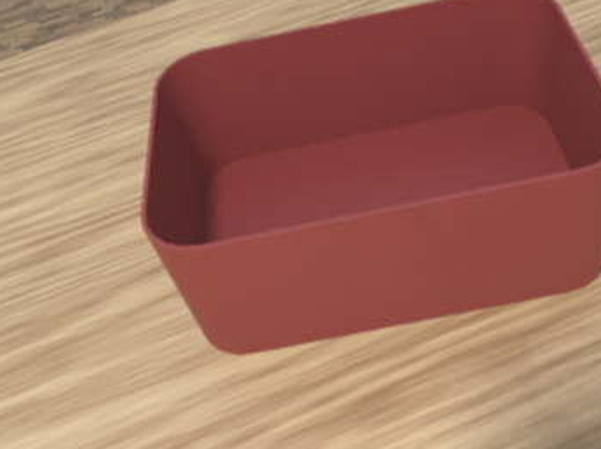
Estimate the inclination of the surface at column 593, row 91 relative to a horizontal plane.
Approx. 89 deg.

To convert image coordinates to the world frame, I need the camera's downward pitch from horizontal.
Approx. 46 deg.

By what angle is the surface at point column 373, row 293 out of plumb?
Approx. 0 deg.

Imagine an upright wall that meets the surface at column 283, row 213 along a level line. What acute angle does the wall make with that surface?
Approx. 90 deg.

